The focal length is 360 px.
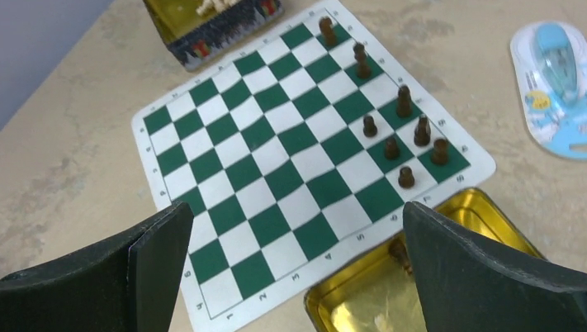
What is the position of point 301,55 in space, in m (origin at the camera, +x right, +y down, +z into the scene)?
(0.011, -0.144, 0.471)

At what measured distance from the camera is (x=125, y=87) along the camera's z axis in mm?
548

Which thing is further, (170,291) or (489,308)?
(170,291)

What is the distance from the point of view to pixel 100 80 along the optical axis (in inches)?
22.62

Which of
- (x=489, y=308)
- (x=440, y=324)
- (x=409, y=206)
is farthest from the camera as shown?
(x=409, y=206)

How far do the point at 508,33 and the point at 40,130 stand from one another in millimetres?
665

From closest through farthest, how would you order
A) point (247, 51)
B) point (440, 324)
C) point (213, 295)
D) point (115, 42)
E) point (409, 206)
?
point (440, 324) < point (409, 206) < point (213, 295) < point (247, 51) < point (115, 42)

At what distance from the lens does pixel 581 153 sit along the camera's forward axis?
1.038 feet

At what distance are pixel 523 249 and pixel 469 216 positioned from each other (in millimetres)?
55

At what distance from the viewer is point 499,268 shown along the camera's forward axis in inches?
3.06

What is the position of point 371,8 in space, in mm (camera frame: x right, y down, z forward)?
(103, -208, 476)

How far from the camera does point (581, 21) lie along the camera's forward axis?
37.9 centimetres

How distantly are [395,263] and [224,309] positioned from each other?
0.172 meters

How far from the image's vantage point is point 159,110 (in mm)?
502

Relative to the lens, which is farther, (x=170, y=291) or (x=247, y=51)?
(x=247, y=51)

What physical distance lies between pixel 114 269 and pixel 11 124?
2.161ft

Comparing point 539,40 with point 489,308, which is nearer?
point 489,308

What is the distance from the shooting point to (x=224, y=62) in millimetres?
506

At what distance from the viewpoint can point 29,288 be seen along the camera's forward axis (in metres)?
0.062

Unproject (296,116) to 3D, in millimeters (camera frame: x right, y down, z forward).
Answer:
(4, -59, 429)

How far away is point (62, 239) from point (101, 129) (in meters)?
0.161

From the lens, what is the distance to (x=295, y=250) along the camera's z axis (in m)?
0.355

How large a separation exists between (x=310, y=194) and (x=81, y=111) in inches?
15.77
